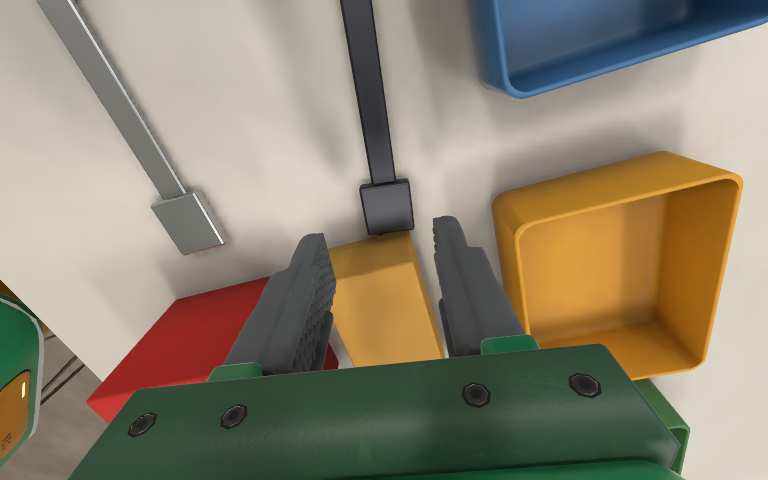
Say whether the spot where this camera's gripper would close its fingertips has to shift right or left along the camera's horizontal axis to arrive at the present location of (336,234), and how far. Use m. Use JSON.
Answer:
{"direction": "left", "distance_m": 0.032}

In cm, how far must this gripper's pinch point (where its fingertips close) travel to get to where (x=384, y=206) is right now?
6.6

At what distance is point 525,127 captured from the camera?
199 mm

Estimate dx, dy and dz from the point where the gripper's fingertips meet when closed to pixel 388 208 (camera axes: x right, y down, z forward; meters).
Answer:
(0.004, -0.025, 0.061)

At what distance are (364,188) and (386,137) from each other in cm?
3.3

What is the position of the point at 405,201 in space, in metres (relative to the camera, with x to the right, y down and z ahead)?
(0.014, -0.024, 0.212)

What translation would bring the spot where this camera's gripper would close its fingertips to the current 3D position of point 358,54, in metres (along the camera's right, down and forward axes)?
(-0.013, -0.104, 0.025)

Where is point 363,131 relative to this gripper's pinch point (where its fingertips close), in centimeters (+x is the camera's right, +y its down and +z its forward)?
(-1.1, -6.9, 4.4)

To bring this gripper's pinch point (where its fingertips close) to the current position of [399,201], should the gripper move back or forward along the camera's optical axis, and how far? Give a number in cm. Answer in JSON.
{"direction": "forward", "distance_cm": 5.9}

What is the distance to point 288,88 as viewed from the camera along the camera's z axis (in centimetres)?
19.0

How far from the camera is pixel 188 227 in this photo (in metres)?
0.223

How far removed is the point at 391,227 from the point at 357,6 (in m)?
0.122

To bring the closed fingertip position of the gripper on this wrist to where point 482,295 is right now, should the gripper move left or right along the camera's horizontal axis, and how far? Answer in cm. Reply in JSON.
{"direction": "right", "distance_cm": 2.8}

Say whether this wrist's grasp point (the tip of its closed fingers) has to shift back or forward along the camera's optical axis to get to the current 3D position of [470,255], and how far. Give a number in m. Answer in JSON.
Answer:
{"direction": "back", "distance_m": 0.041}

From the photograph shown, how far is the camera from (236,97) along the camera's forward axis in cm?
19.3

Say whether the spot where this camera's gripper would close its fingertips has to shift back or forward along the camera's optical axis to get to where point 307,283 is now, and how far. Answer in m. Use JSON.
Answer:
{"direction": "back", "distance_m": 0.038}

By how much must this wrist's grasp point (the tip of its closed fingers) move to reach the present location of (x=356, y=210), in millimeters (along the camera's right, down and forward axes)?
(-18, -25, 72)

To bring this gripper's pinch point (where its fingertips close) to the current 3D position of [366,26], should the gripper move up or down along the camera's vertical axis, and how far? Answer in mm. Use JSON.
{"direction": "up", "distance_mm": 115}

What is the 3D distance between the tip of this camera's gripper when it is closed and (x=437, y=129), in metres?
0.091
